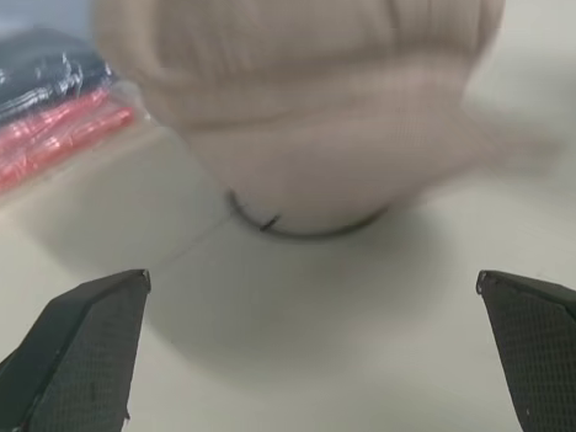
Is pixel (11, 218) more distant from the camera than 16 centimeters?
yep

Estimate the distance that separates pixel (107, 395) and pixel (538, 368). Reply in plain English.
7.2 centimeters

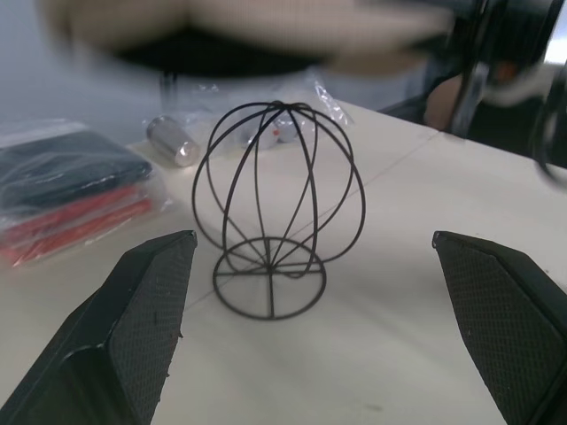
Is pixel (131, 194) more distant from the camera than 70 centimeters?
nope

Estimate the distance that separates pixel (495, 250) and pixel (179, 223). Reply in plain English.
43.5 centimeters

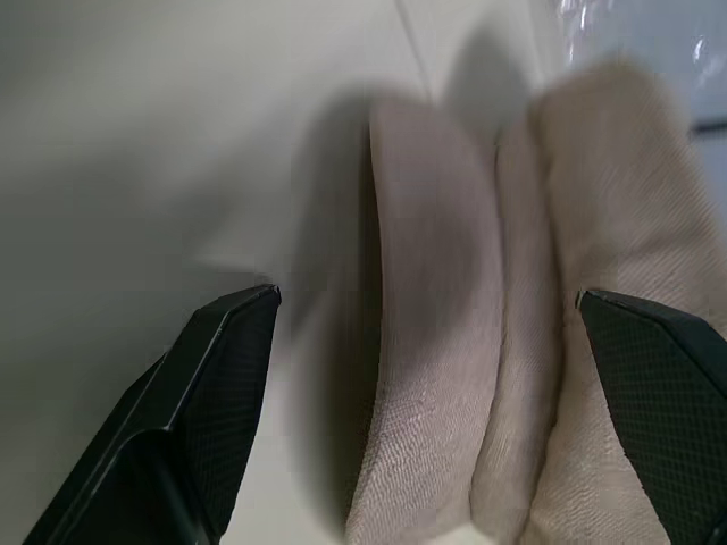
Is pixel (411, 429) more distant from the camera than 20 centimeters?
nope

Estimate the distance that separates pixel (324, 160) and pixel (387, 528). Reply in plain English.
9.9 centimeters

